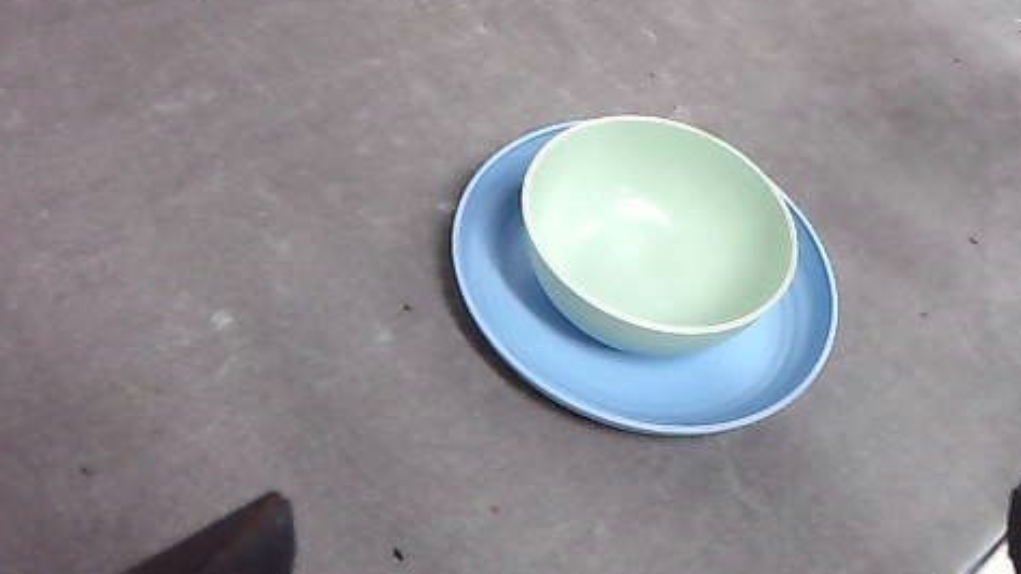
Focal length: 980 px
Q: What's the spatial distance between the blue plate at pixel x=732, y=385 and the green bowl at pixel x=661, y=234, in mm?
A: 95 mm
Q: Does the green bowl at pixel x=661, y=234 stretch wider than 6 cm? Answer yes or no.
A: yes
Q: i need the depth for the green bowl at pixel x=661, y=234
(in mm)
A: 518 mm
